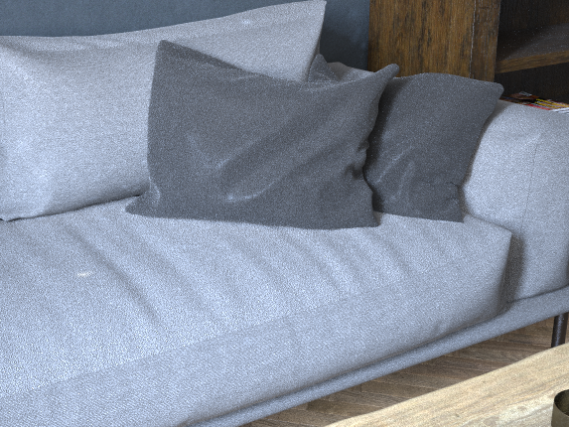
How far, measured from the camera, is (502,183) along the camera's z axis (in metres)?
1.87

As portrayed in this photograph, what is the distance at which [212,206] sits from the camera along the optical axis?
5.66 ft

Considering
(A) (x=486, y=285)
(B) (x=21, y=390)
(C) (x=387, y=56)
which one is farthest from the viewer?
(C) (x=387, y=56)

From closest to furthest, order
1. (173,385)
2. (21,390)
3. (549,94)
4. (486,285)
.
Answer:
(21,390) < (173,385) < (486,285) < (549,94)

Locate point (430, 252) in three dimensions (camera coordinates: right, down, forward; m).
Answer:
(0.28, 0.08, 1.73)

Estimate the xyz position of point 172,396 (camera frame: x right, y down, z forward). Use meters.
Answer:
(-0.18, 0.29, 1.37)

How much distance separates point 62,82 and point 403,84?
72 centimetres

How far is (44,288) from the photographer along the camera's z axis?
4.88 feet

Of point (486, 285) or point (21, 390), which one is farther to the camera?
point (486, 285)

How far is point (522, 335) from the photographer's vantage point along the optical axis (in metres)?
2.25

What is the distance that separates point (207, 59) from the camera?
1895mm

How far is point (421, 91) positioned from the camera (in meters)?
1.88

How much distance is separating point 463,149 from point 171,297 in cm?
71

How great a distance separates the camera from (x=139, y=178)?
187cm

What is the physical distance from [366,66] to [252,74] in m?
0.85

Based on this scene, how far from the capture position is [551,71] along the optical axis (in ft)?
9.95

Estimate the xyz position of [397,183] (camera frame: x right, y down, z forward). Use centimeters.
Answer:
(23, -6, 183)

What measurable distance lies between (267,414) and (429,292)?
386 millimetres

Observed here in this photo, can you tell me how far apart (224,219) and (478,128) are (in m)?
0.56

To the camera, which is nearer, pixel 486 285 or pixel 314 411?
pixel 486 285

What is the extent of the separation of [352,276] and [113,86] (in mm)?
625

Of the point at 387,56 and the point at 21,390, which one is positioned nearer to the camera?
the point at 21,390

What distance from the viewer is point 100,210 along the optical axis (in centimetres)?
185
